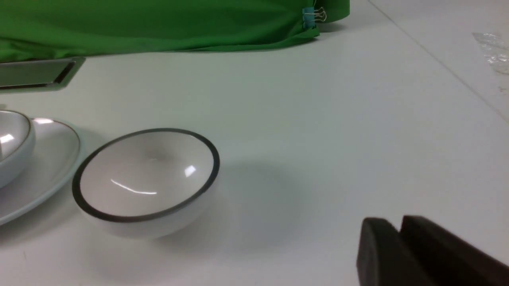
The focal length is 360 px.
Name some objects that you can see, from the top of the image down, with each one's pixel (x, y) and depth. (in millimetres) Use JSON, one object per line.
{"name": "green cloth", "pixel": [38, 29], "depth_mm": 594}
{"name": "metal tray", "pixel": [53, 74], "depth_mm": 561}
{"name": "white bowl", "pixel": [17, 136], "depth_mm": 357}
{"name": "white plate", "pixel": [58, 151], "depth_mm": 387}
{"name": "white bowl", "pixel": [151, 183], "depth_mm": 323}

